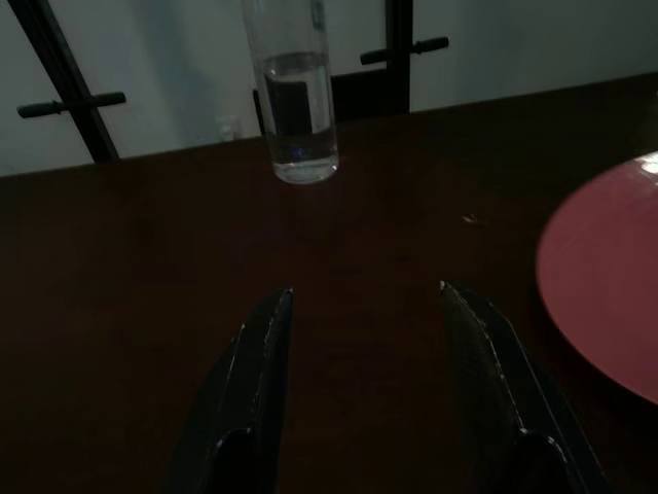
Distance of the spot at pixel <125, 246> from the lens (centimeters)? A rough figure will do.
It's roughly 36 centimeters from the lens.

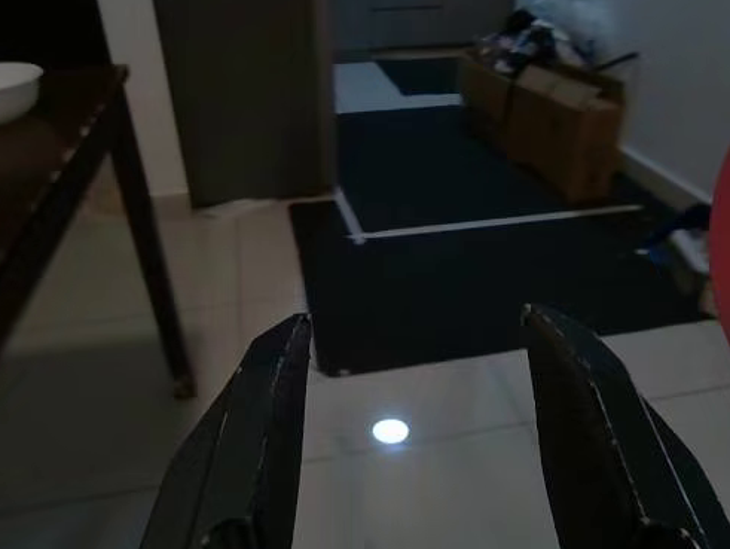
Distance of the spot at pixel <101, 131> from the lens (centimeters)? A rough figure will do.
It's roughly 79 centimeters from the lens.

